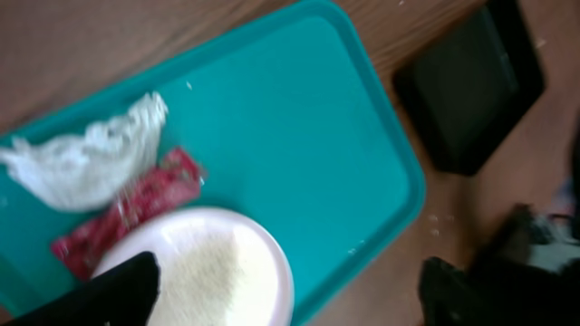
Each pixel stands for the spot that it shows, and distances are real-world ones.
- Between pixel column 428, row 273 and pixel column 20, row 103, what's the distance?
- 0.31 m
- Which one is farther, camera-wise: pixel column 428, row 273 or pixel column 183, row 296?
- pixel column 183, row 296
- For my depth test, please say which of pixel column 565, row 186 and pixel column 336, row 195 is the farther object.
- pixel column 565, row 186
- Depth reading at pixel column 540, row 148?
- 0.56 m
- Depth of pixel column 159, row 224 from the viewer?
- 0.26 m
